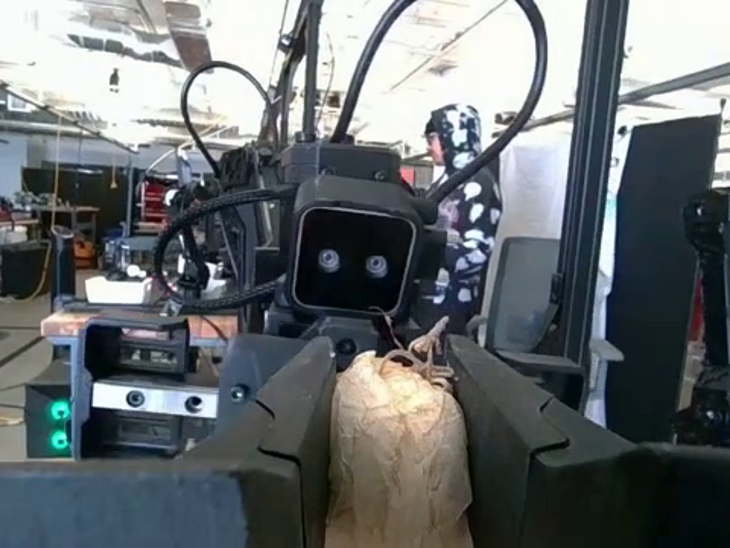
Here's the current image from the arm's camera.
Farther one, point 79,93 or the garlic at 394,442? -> point 79,93
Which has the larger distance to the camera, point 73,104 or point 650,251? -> point 73,104
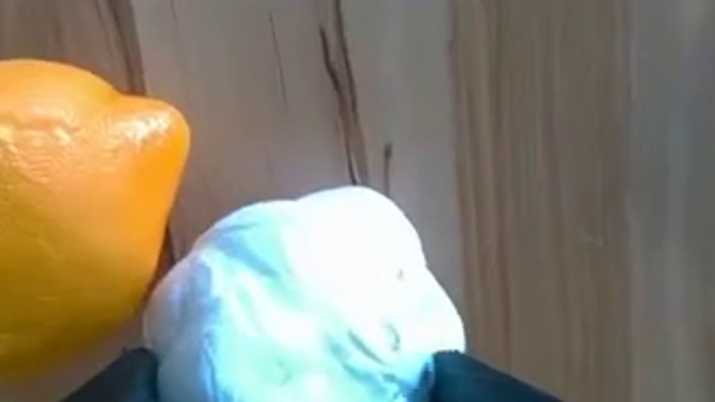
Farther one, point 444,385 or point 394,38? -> point 394,38
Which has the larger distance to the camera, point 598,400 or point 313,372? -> point 598,400
